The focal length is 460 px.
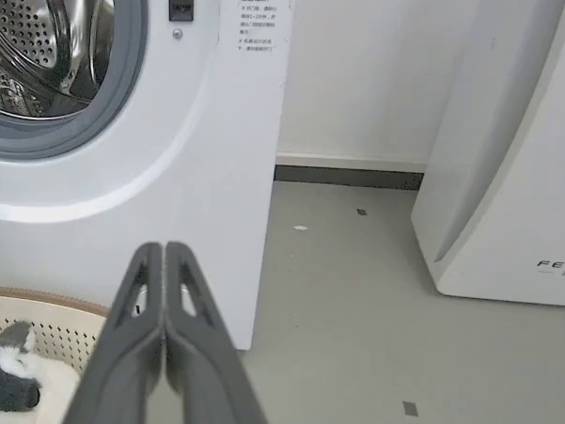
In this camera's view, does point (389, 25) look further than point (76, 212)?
Yes

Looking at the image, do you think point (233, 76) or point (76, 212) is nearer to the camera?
point (233, 76)

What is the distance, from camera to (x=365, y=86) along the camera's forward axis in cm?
98.2

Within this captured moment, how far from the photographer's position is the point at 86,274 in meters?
0.573

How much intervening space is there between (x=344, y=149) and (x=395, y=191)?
0.508 ft

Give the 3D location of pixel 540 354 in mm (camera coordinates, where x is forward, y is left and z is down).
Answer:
(783, -367, 211)

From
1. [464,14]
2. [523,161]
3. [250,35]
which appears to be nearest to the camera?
[250,35]

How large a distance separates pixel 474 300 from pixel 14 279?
734 mm

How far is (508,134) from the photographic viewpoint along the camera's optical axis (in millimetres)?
704

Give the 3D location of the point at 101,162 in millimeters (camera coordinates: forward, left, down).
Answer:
(498, 203, -59)

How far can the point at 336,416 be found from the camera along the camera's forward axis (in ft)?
2.117

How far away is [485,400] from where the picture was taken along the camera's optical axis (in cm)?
70.4

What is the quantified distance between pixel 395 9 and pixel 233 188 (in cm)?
57.1

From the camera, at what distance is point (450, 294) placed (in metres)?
0.849

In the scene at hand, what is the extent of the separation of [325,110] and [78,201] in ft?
2.022

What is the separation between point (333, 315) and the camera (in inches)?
31.28

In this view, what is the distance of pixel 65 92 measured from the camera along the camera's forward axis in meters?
0.830

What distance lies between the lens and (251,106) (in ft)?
1.478

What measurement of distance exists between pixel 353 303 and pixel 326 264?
9.9 centimetres

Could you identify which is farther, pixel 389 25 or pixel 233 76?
pixel 389 25

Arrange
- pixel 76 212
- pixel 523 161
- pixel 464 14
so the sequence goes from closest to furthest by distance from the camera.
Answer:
pixel 76 212
pixel 523 161
pixel 464 14

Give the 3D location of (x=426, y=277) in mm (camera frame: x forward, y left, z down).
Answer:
(898, -242, 116)

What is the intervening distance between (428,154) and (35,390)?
89.9 cm
